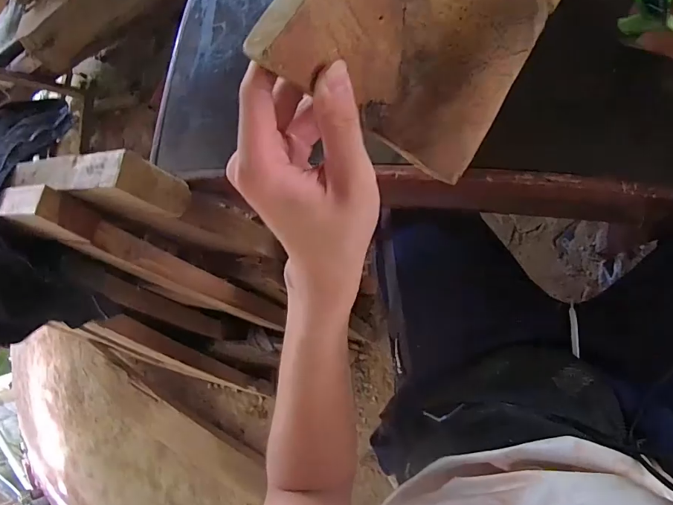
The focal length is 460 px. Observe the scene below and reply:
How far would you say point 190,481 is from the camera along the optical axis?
4.455ft

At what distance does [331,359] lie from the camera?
12.52 inches

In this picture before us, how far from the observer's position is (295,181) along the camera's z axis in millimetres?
238

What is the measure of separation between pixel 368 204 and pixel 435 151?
104 mm

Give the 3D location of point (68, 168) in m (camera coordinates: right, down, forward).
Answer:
(-0.302, -0.097, 0.440)

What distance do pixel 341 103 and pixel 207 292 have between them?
0.519m

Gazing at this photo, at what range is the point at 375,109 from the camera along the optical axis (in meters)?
0.261

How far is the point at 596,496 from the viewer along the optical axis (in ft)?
0.928

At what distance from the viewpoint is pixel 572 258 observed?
0.971 meters

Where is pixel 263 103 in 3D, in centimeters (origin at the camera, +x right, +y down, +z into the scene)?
(-3.9, -7.5, 22.3)

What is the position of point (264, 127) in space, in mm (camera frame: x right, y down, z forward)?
(-38, -63, 226)

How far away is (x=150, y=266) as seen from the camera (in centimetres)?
59.8

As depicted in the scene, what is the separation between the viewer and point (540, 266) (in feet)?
3.281

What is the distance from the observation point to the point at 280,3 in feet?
0.643

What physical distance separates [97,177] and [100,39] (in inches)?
46.42

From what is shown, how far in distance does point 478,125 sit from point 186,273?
1.569 ft
